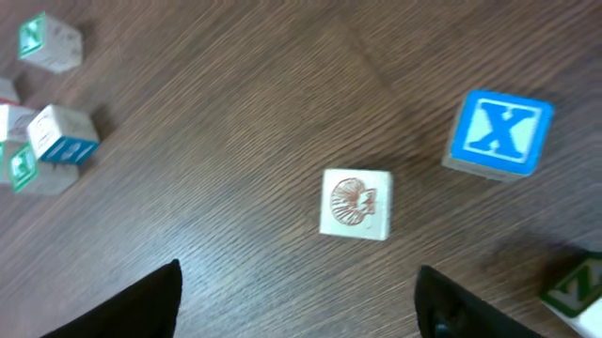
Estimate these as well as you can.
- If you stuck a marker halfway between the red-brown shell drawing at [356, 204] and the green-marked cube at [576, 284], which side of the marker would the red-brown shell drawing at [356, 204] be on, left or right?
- Left
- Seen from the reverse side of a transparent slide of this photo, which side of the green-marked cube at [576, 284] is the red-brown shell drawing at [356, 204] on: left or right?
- Right
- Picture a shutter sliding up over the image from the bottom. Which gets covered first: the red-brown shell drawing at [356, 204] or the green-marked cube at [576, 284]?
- The green-marked cube
